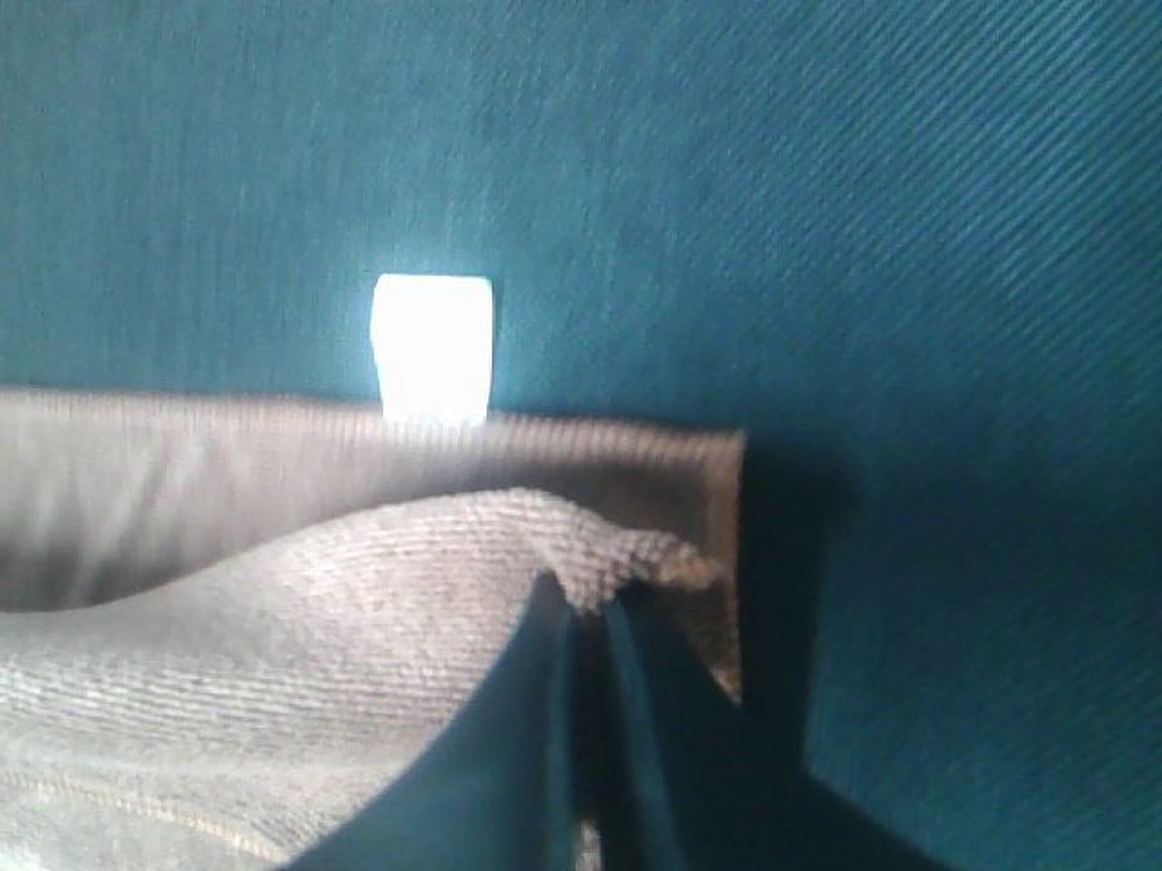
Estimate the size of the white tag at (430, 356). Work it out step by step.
Real size ~ 2.7 cm
Edges: (429, 421), (433, 276)
Size in the image = sqrt((433 - 429)**2 + (421 - 276)**2) = 145 px
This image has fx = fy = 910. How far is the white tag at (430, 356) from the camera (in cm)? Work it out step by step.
Depth = focal length * real size / size in the image = 910 * 2.7 / 145 = 16.9 cm
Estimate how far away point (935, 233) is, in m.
0.134
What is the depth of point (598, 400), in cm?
15.7
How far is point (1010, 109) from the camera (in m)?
0.129
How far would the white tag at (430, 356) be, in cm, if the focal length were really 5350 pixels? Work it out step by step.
Depth = focal length * real size / size in the image = 5350 * 2.7 / 145 = 99.6 cm
